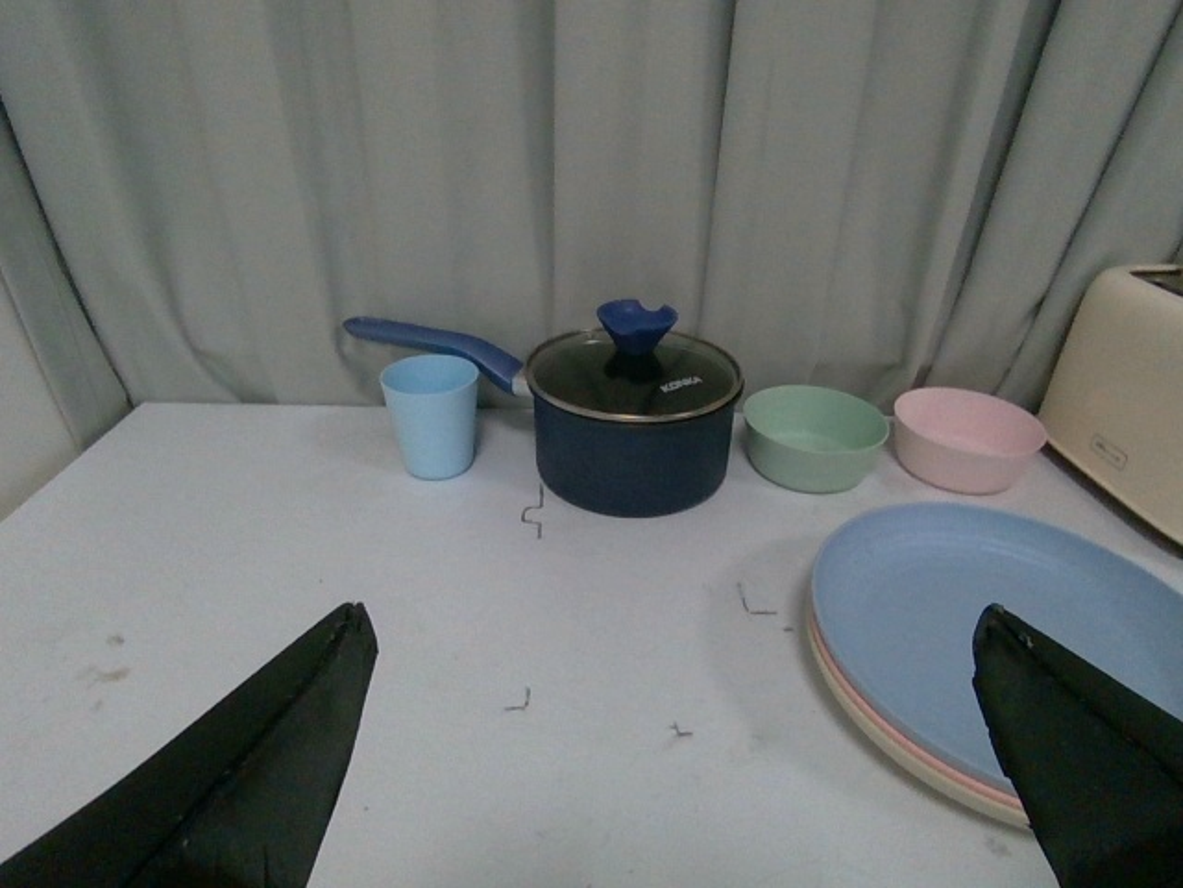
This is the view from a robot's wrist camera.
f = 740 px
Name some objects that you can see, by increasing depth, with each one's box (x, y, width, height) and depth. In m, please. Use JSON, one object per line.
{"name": "pink plate", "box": [808, 612, 220, 215], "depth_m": 0.379}
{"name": "blue plate", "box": [811, 503, 372, 291], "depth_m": 0.476}
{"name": "dark blue saucepan", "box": [344, 300, 399, 216], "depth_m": 0.515}
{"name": "light blue cup", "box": [379, 353, 100, 128], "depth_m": 0.558}
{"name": "cream toaster", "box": [1039, 266, 144, 278], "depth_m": 0.579}
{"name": "gray curtain", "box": [0, 0, 1183, 407], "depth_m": 0.589}
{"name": "pink bowl", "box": [895, 387, 151, 107], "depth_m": 0.667}
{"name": "green bowl", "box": [743, 385, 146, 109], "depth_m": 0.668}

